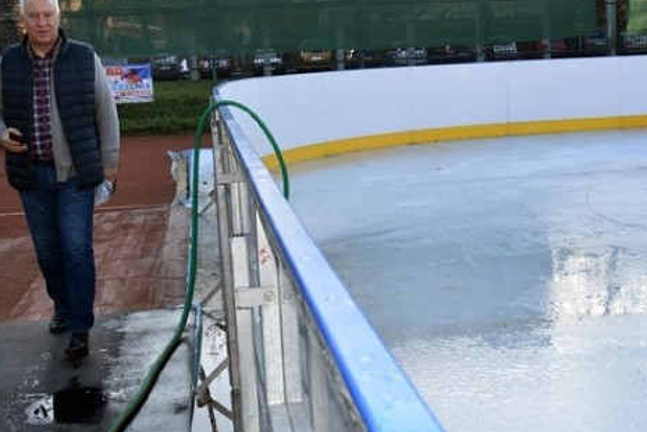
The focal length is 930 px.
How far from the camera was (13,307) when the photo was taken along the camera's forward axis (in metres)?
5.10

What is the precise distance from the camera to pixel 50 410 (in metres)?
3.56

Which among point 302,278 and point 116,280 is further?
point 116,280

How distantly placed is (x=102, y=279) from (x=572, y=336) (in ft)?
9.25

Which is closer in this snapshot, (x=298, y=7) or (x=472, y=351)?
(x=472, y=351)

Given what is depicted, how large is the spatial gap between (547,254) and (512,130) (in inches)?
276

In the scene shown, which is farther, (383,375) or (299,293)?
(299,293)

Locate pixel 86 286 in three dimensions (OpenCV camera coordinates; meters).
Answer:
(-1.05, 0.31, 4.19)

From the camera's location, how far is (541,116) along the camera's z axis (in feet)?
42.8

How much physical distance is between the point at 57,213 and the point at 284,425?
9.47 ft

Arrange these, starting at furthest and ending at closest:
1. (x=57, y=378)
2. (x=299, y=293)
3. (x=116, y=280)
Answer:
(x=116, y=280) > (x=57, y=378) > (x=299, y=293)

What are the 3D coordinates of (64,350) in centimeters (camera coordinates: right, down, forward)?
(-116, 60, 425)

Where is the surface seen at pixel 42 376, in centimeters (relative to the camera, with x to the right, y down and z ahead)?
(-116, 66, 392)

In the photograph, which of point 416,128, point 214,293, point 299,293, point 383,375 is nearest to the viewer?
point 383,375

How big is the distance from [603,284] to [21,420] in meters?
3.33

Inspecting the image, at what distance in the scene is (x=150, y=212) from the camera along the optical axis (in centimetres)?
812

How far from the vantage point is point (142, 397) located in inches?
142

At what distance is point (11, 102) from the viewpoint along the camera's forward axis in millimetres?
4071

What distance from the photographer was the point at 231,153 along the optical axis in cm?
321

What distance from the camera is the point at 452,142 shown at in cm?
1236

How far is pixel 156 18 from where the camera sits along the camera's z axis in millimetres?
14062

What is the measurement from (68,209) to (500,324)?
2.16 metres

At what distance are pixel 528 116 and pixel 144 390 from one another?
10210 mm
